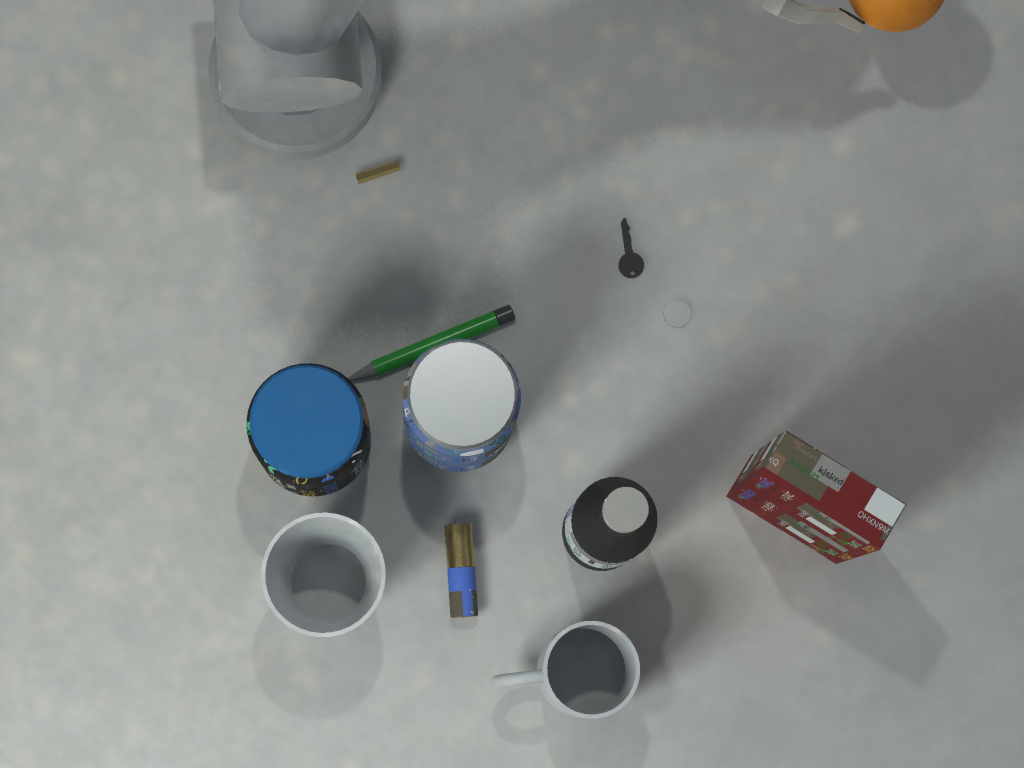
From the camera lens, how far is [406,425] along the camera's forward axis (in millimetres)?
1838

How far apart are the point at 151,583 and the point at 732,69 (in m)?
0.600

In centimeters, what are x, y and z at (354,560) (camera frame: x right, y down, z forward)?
(-11.9, 13.4, 189.4)

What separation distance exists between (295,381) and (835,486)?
0.387 metres

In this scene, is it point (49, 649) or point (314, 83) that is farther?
point (49, 649)

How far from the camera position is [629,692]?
5.910ft

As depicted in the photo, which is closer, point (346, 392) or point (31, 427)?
point (346, 392)

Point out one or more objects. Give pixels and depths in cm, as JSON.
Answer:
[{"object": "marker", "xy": [420, 346], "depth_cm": 190.7}]

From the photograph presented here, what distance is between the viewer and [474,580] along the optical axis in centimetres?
188.4

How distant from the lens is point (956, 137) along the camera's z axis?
1.957 metres

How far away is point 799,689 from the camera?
1898 millimetres

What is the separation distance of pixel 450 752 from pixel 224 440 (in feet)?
0.958

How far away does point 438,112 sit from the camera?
6.376 feet

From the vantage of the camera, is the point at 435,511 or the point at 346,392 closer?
the point at 346,392

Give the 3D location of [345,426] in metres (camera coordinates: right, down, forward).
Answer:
(-0.118, 0.030, 1.773)

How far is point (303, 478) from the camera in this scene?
5.851 ft

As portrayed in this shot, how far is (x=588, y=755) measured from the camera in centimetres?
188.6

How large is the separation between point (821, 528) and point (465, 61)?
0.467 meters
